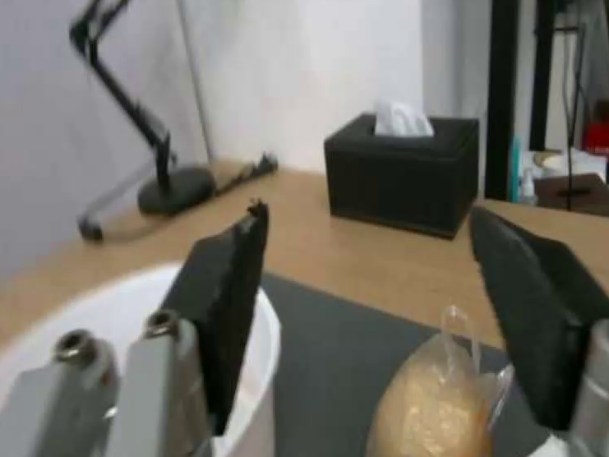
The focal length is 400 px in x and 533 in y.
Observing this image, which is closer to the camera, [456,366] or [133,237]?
[456,366]

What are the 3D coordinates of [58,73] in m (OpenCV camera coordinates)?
(-0.574, -0.273, 0.990)

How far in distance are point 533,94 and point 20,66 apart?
50.06 inches

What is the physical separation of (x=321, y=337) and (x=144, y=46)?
29.15 inches

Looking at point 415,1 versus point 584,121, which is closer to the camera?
point 415,1

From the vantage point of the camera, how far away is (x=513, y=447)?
0.941ft

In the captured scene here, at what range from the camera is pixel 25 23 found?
36.34 inches

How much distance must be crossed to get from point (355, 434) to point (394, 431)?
0.069 m

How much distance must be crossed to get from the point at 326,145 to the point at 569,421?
0.520 m

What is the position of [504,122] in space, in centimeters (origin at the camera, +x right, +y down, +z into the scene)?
(34.5, -13.7, 66.1)

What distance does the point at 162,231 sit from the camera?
2.229 feet

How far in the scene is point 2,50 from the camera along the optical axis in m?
0.899

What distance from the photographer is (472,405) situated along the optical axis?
25.6 centimetres

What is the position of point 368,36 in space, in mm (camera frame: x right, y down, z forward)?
(102, -227, 624)

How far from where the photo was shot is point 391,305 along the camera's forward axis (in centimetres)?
44.6

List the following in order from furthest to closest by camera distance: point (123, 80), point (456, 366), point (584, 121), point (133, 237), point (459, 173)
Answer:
1. point (584, 121)
2. point (123, 80)
3. point (133, 237)
4. point (459, 173)
5. point (456, 366)

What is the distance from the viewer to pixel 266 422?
266 millimetres

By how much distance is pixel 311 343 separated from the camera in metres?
0.418

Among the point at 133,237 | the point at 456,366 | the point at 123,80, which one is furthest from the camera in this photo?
the point at 123,80

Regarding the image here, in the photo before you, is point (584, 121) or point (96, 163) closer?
point (96, 163)

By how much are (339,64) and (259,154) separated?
0.267 m

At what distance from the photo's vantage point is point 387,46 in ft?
2.006

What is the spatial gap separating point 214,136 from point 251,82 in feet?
0.578
